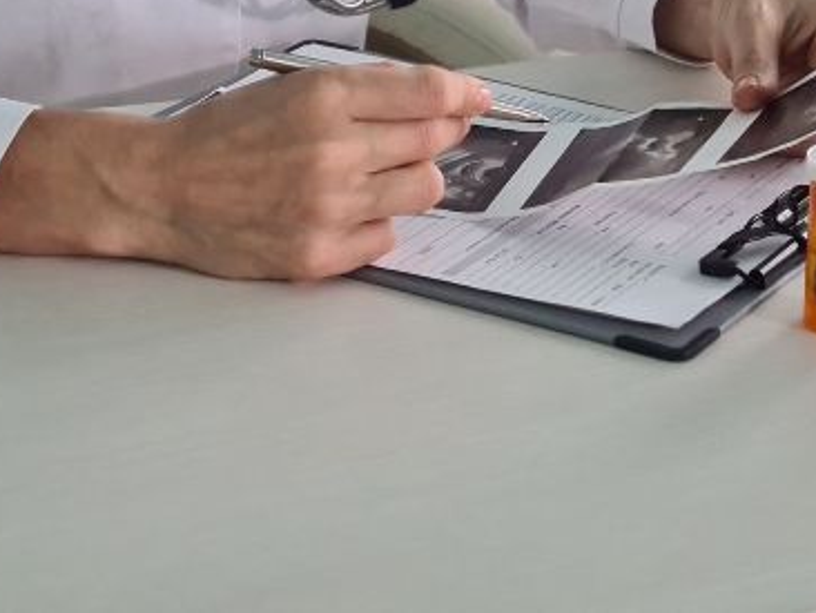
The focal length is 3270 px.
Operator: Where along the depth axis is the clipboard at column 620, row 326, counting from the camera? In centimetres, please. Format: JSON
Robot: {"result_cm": 123}
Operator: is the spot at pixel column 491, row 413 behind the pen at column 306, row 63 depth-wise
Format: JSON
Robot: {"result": false}
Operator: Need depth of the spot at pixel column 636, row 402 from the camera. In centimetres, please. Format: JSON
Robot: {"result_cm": 118}
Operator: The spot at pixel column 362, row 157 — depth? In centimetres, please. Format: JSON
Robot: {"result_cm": 127}
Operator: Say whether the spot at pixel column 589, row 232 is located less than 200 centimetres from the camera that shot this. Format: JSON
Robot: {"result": true}
